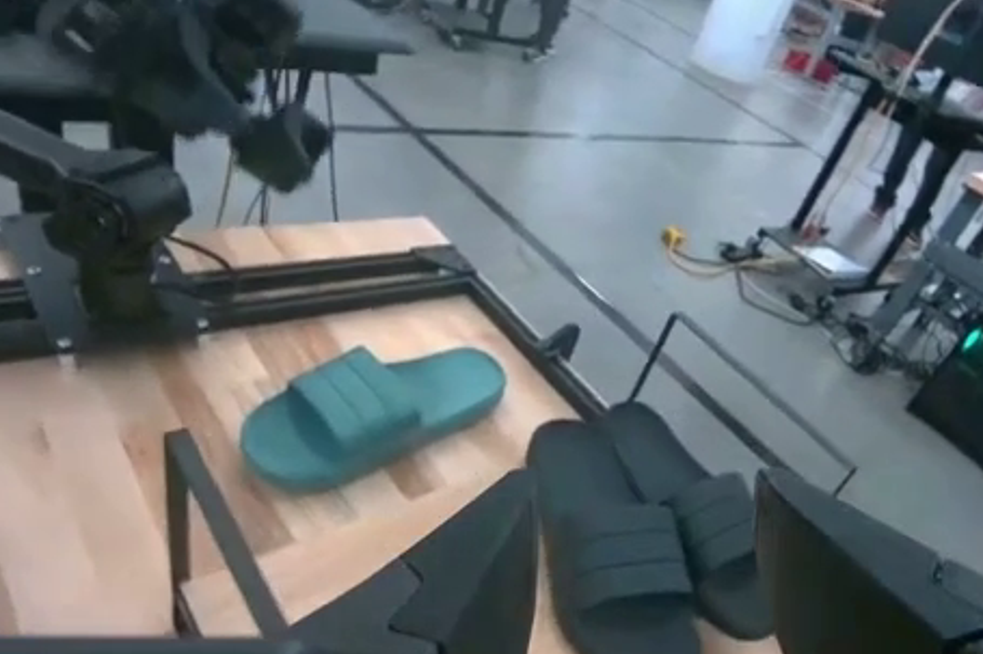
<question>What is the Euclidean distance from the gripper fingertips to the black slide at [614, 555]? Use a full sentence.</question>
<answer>The gap between the jaw tips and the black slide at [614, 555] is about 15.7 inches.</answer>
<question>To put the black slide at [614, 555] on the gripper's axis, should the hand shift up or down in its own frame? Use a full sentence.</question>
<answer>To aim directly at the black slide at [614, 555], the end effector must shift, in its own frame, down.</answer>
